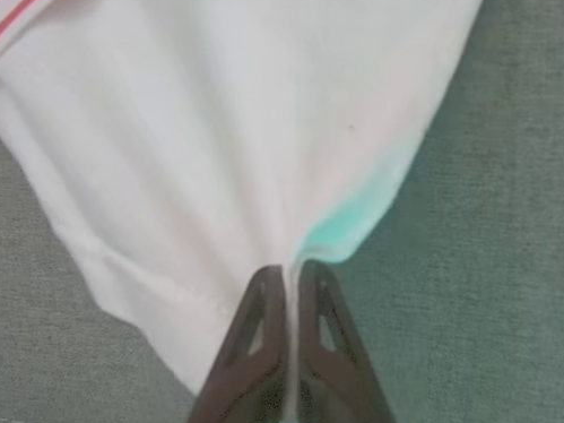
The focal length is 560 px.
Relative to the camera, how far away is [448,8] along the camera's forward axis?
0.451 ft

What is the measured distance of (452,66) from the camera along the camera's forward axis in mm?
135

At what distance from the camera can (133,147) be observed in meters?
0.143

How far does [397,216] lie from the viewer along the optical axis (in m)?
0.155

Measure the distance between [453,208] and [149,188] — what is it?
81 millimetres

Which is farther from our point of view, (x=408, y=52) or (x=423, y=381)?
(x=423, y=381)

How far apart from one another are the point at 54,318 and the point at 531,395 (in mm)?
149

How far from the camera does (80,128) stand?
0.146m

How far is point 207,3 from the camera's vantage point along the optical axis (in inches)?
5.70

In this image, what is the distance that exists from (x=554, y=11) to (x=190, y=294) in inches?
4.60

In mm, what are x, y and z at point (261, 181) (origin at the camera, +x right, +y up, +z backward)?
(-5, 7, -132)

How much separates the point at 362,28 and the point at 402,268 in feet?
0.212

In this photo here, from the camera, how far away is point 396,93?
13.4 centimetres

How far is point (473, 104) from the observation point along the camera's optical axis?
0.486 feet

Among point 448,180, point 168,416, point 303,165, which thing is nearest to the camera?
point 303,165

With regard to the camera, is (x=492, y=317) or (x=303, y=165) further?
(x=492, y=317)

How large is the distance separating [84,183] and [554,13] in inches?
5.06

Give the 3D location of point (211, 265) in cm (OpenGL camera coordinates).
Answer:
(-1.7, -1.3, -13.7)

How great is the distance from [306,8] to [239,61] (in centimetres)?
2.1

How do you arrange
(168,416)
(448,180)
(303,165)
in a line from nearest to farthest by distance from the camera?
1. (303,165)
2. (448,180)
3. (168,416)

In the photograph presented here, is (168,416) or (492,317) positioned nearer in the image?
(492,317)

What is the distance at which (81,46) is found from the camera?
0.147 meters

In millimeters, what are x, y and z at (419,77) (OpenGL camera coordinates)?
(33, 32, -134)
